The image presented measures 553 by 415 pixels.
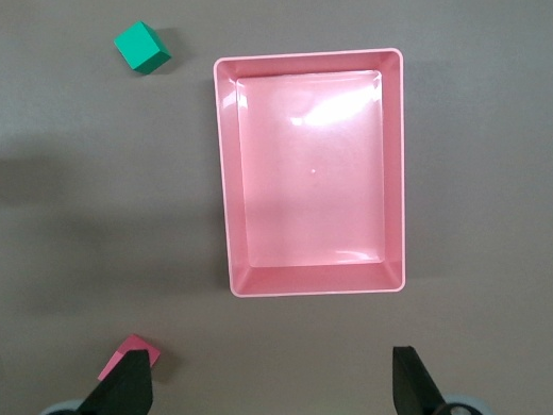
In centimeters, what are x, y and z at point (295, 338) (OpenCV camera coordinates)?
(3.2, 21.9, 68.7)

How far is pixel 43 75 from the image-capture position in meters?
0.650

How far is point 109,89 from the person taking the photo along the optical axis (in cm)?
64.5

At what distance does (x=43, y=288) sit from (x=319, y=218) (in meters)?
0.481

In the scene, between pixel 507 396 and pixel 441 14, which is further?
pixel 507 396

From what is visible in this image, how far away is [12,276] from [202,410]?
39.6 cm

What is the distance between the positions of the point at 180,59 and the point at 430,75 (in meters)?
0.375

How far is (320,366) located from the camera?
2.268 ft

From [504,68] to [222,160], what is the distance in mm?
432

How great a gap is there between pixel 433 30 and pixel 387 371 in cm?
54.5

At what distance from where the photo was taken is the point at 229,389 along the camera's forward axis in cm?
71.4

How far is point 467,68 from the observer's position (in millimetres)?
588

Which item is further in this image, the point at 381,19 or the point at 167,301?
the point at 167,301

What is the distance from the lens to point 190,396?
723 mm

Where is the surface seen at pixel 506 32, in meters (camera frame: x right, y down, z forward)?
(0.335, -0.255, 0.574)

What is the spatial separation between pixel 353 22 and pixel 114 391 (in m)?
0.593

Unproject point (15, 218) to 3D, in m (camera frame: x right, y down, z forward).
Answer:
(-0.428, 0.018, 0.695)

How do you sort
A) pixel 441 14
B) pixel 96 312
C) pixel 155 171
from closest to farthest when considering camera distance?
pixel 441 14
pixel 155 171
pixel 96 312

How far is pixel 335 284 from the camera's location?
1.916ft

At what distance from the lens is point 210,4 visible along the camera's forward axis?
1.995 feet

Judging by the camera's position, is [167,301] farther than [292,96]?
Yes

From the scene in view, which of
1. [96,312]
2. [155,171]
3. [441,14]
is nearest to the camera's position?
[441,14]

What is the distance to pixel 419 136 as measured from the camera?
0.611 metres
